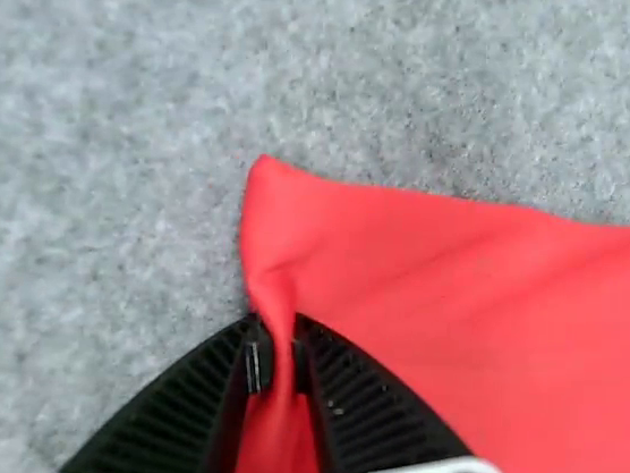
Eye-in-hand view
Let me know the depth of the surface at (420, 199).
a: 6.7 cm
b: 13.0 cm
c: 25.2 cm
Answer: b
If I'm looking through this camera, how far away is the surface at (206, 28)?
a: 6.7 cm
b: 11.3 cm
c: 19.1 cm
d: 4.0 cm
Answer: b
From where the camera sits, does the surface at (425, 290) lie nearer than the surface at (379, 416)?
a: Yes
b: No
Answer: b
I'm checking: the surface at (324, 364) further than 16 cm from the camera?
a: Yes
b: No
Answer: b
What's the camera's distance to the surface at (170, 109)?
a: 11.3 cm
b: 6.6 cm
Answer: a
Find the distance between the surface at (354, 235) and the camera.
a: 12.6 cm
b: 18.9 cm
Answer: a
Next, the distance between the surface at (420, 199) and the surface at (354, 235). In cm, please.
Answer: 2.0 cm
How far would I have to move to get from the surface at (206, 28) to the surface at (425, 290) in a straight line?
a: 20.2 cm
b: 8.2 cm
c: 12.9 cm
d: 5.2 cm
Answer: b
